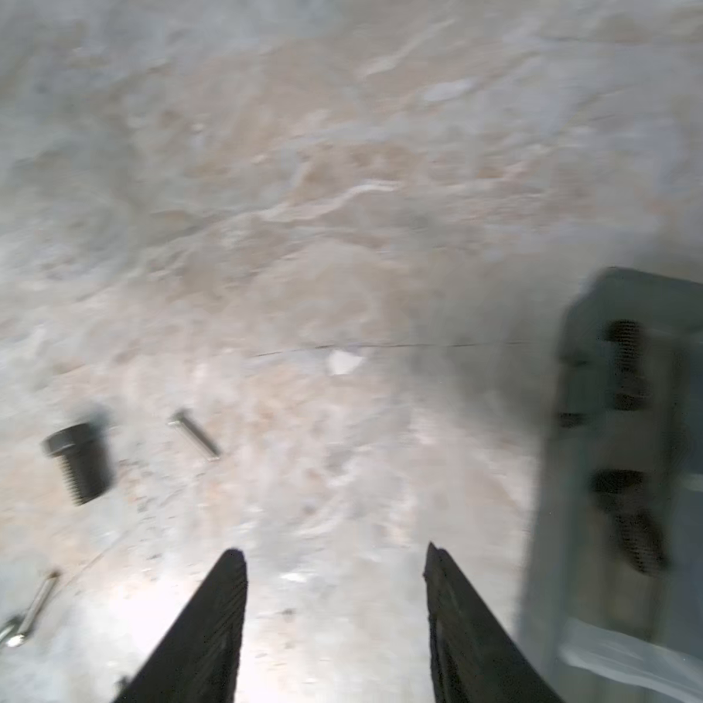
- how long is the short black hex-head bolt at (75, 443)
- 4.2 centimeters.
